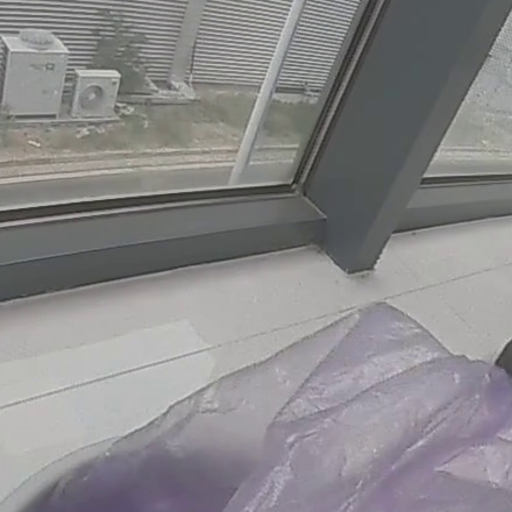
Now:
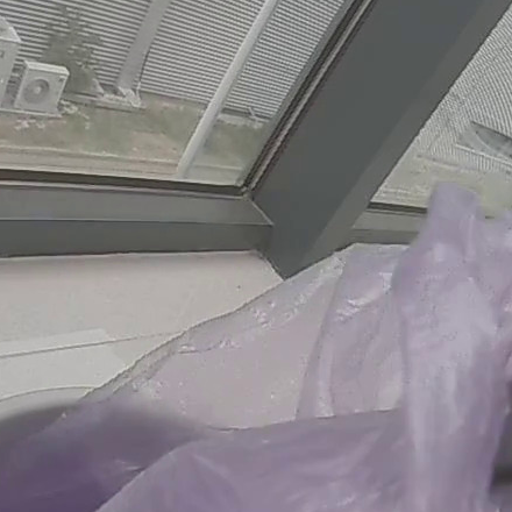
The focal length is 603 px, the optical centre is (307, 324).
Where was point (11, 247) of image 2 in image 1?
[82, 248]
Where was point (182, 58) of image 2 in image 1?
[225, 45]
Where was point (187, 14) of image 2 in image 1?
[224, 1]
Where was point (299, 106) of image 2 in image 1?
[348, 75]
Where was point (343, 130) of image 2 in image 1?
[394, 95]
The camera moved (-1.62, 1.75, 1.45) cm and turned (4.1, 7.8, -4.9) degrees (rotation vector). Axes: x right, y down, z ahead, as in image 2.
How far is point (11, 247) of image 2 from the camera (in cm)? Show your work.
In image 1: (82, 248)
Lens distortion: too large to triangulate
Depth by eye ~ 59.8 cm
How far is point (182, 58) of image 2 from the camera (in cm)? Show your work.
In image 1: (225, 45)
Lens distortion: too large to triangulate
Depth by eye ~ 67.1 cm
